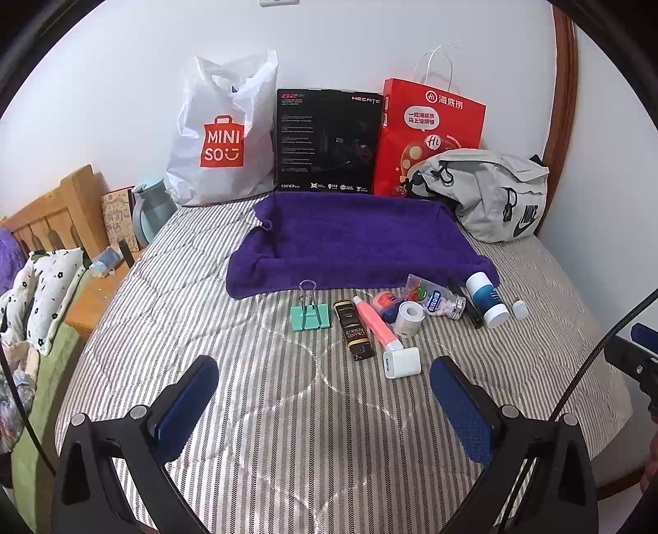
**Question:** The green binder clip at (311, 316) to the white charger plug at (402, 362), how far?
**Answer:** The vector from the green binder clip at (311, 316) to the white charger plug at (402, 362) has a length of 110 mm.

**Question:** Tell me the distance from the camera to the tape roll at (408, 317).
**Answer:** Along the camera's viewing axis, the tape roll at (408, 317) is 256 mm out.

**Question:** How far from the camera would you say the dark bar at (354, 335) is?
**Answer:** The estimated depth of the dark bar at (354, 335) from the camera is 262 mm.

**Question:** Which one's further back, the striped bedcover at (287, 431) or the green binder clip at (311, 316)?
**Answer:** Of the striped bedcover at (287, 431) and the green binder clip at (311, 316), the one with the larger depth is the green binder clip.

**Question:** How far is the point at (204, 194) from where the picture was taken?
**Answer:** The distance from the camera to the point at (204, 194) is 456 mm.

